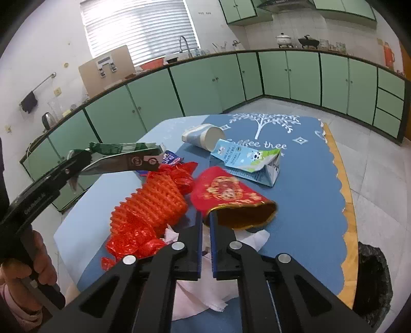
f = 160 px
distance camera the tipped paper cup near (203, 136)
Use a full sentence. The distance from the camera to the tipped paper cup near (203, 136) is 28.8 cm.
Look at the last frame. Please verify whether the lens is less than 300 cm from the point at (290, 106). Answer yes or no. yes
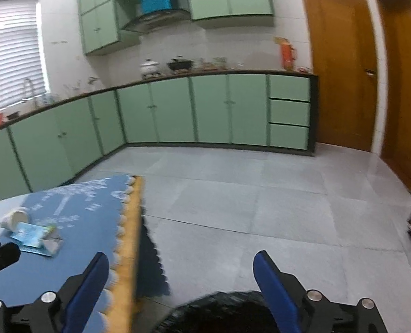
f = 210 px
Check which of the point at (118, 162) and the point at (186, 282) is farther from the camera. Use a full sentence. Of the point at (118, 162) and the point at (186, 282), the more distant from the viewpoint is the point at (118, 162).
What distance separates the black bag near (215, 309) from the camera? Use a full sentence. The black bag near (215, 309) sits 37.1 cm from the camera.
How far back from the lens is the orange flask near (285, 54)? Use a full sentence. Relative to the camera, the orange flask near (285, 54) sits at a depth of 167.9 cm.
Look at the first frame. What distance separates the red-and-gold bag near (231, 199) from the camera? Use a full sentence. The distance from the camera to the red-and-gold bag near (231, 199) is 15.1 cm.
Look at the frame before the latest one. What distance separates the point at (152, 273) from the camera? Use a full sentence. The point at (152, 273) lies at roughly 5.6 cm from the camera.
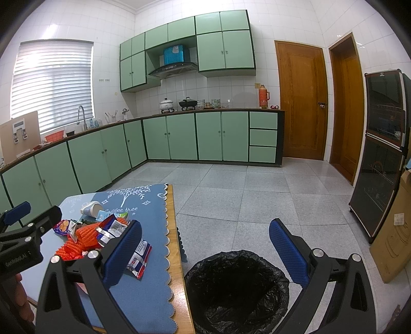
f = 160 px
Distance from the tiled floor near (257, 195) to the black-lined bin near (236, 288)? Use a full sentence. The direct distance between the black-lined bin near (236, 288) and the tiled floor near (257, 195) works out to 101.6 cm.
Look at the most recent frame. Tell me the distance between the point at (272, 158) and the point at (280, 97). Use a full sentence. Taking depth into account, the point at (272, 158) and the point at (280, 97) are 103.8 cm apart.
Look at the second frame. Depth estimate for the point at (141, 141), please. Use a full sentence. Looking through the camera, the point at (141, 141) is about 239.9 cm away.
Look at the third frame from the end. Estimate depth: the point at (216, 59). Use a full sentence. In camera coordinates, the point at (216, 59) has a depth of 141.8 cm.
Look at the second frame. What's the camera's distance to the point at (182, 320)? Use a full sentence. Measured from the camera, the point at (182, 320) is 34.2 cm away.
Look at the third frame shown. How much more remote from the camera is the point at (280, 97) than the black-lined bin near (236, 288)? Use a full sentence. The camera's distance to the point at (280, 97) is greater than its distance to the black-lined bin near (236, 288) by 153.8 cm.
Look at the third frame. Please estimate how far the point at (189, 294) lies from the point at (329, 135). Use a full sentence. The actual distance between the point at (189, 294) and the point at (329, 135) is close to 281.6 cm.
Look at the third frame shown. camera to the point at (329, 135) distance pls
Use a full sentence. Looking through the camera, the point at (329, 135) is about 195.3 cm away.
